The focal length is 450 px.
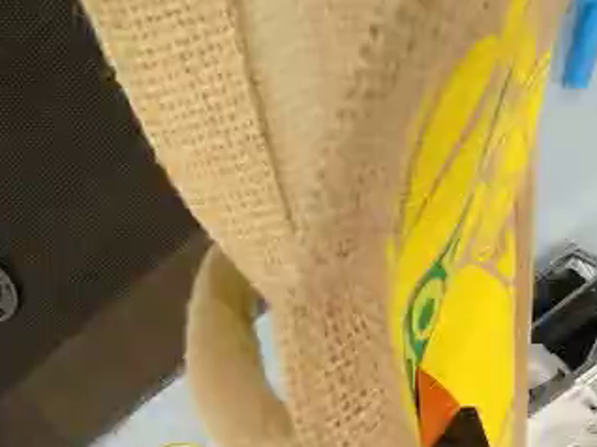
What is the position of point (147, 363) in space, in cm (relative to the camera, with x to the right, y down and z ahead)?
(-18.8, 18.0, 61.1)

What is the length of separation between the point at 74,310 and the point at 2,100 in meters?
0.237

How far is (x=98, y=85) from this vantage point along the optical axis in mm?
572

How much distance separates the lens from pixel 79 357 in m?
0.628

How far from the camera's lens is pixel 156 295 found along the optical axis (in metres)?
0.594

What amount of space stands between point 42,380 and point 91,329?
0.345 feet

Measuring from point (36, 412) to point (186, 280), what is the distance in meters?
0.288

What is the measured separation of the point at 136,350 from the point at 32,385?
5.98 inches

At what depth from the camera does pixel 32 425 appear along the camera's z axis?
66.1cm

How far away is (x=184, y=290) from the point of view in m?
0.585

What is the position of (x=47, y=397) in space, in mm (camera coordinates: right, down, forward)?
(-320, 230, 648)

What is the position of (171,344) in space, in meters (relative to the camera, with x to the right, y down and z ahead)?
(-0.155, 0.154, 0.600)

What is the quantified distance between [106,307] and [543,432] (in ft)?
2.006

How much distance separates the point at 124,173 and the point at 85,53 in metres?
0.121

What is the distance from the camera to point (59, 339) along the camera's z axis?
24.78 inches

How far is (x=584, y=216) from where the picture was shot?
103.1 cm

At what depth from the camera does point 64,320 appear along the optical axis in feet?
2.046

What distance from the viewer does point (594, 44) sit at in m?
0.930
